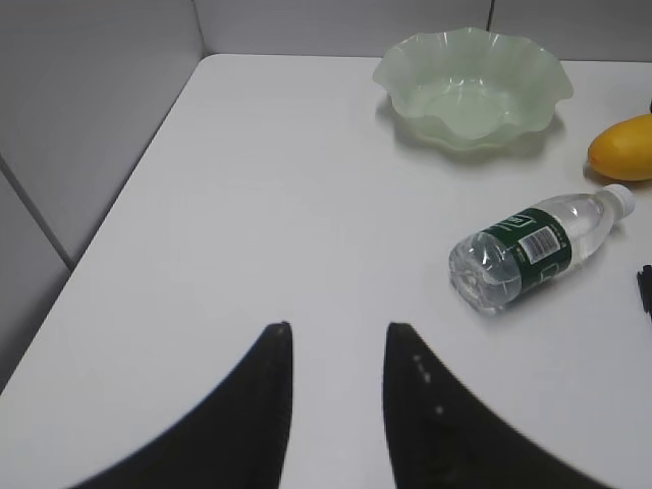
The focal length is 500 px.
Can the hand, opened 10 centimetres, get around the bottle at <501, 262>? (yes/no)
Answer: Yes.
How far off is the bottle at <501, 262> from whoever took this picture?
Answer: It's about 38.1 centimetres away.
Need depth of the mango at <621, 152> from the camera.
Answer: Approximately 47.8 centimetres.
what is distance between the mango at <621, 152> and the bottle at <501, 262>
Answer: Approximately 20.1 centimetres.
